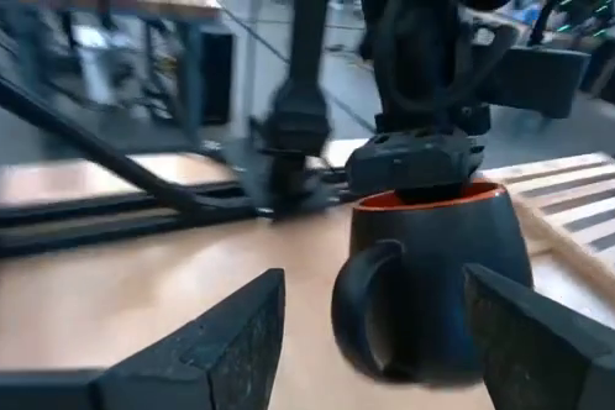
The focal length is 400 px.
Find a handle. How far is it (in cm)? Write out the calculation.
Location: (368, 267)
Opposite edges: (364, 249), (372, 377)
Apparent size = sqrt((372 - 364)^2 + (377 - 249)^2) = 128 px
Physical size: about 6.0 cm
Depth = focal length * physical size / apparent size = 400 * 6.0 / 128 = 18.8 cm
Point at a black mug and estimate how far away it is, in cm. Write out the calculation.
Location: (399, 297)
Opposite edges: (431, 204), (431, 383)
Apparent size = 383 - 204 = 179 px
Physical size: about 8.6 cm
Depth = focal length * physical size / apparent size = 400 * 8.6 / 179 = 19.2 cm
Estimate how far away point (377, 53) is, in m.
0.228
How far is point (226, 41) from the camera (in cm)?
221.0
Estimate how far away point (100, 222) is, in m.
0.467
